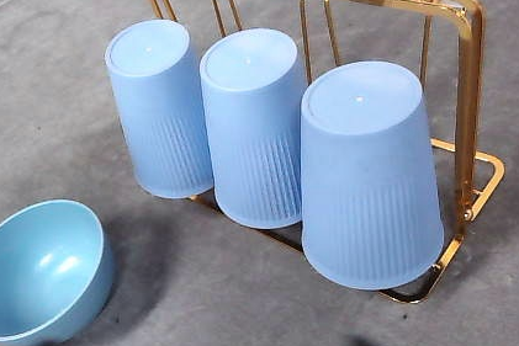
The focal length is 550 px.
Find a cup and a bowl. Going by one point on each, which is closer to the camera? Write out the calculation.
Cup: pixel (151, 58), depth ≈ 34.8 cm
Bowl: pixel (36, 280), depth ≈ 45.7 cm
Comparison: 34.8 < 45.7
Closer to the camera: cup
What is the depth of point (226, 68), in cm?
31.5
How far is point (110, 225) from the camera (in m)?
0.488
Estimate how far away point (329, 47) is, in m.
0.519
